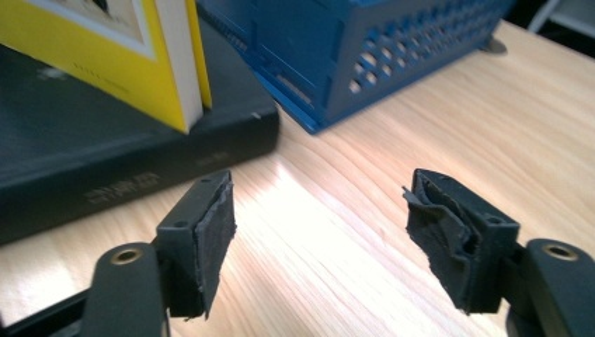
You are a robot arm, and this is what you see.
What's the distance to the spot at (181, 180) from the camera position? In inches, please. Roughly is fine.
7 inches
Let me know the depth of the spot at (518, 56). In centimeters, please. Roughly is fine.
34 centimeters
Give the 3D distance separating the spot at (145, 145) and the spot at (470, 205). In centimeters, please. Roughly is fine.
14 centimeters
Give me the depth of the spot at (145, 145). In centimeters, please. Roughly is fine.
15 centimeters
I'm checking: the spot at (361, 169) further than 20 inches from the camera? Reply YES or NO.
NO
